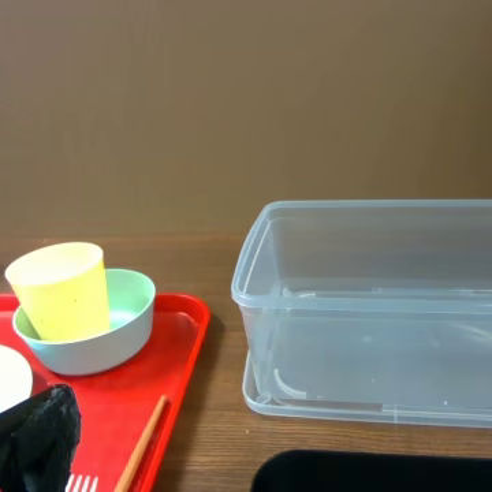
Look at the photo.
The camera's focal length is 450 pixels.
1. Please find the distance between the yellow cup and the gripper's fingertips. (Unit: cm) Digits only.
33.2
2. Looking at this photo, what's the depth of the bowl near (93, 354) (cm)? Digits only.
35.7
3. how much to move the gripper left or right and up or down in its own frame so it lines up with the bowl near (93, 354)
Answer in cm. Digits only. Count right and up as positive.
(-16.1, -15.8)
